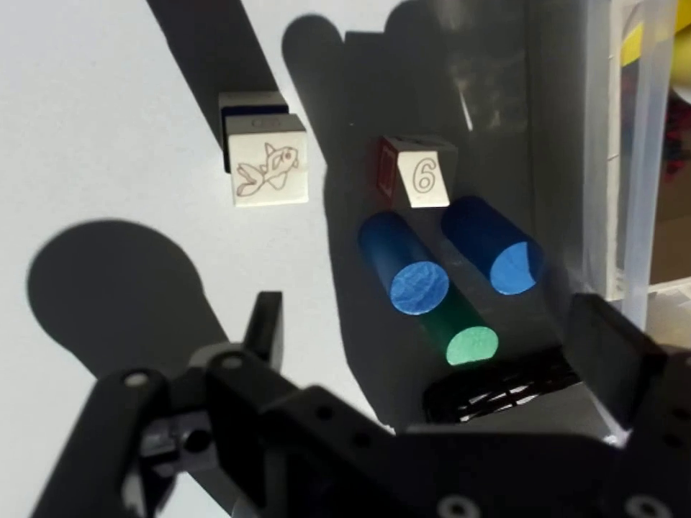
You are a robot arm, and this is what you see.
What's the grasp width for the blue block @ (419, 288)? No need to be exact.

27 millimetres

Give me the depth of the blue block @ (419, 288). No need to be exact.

245 millimetres

